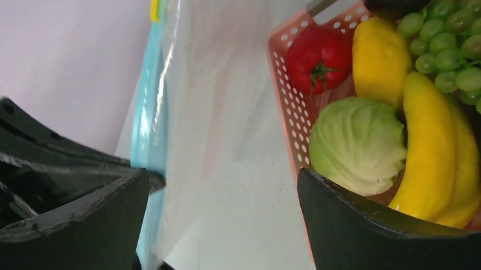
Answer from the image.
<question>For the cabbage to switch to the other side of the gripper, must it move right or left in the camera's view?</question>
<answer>Left.</answer>
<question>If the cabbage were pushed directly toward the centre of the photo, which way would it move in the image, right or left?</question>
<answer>Left.</answer>
